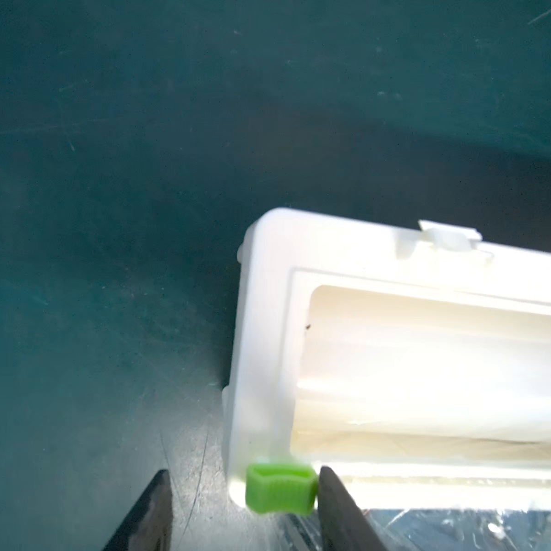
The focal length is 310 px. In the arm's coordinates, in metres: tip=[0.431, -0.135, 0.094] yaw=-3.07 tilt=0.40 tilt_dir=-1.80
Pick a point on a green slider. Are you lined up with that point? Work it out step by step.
Green slider: at (280, 486)
Spot straight below the gripper: (242, 449)
Gap right in the image ≈ 0.011 m
Gap up in the image ≈ -0.007 m
Image right, in the arm's axes = (cos(yaw), sin(yaw)) = (cos(-3.07), sin(-3.07)) = (-0.997, -0.072)
Image up, in the arm's axes = (-sin(yaw), cos(yaw)) = (0.072, -0.997)
Move = gap right × image right + gap up × image up = 0.011 × (-0.997, -0.072) + (-0.007) × (0.072, -0.997) = (-0.011, 0.006) m
New position = tip + move = (0.431, -0.135) + (-0.011, 0.006) = (0.420, -0.129) m
Length of the move = √((-0.011)² + 0.006²) = 0.013 m
Lined up (within 0.02 m)? 0.013 < 0.02, so yes
